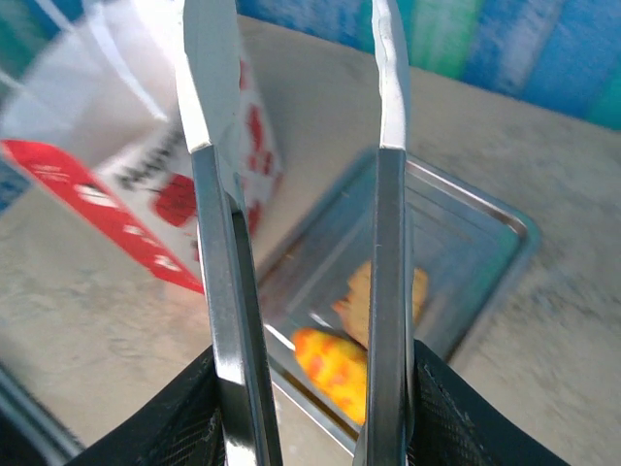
To avoid a collision with the bag at 91,123, should the gripper sidestep left or right? Format: JSON
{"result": "right"}
Horizontally, is the gripper on the left of the metal tray at 475,243? Format: JSON
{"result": true}
Compared with the metal tray at 475,243, is the bag at 91,123 down or up in the picture? Format: JSON
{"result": "up"}
